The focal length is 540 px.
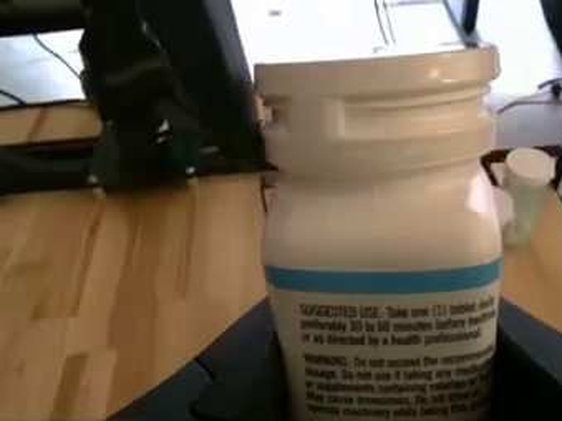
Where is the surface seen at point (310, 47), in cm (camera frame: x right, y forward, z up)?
(14.6, 253.3, 76.4)

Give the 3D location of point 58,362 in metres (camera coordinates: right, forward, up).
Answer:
(-0.187, 0.470, -0.129)

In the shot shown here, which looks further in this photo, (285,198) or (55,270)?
(55,270)

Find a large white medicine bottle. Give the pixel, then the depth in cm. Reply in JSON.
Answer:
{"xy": [380, 169], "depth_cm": 7.3}

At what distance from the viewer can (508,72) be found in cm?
224.2

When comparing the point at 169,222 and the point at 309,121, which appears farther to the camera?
the point at 169,222

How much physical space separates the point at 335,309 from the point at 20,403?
451mm

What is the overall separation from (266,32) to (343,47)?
410 mm

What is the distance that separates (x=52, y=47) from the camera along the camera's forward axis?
0.886m

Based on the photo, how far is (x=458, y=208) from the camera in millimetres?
73

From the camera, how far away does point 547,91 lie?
2.115 meters

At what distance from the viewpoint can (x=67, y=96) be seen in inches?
30.45

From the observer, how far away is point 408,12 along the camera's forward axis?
8.952 feet

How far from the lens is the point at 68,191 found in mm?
629

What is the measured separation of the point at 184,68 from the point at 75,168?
22.63 inches

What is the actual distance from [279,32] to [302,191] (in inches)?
107.09

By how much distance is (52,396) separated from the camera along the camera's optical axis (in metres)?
0.448

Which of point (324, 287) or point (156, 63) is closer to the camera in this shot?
point (324, 287)
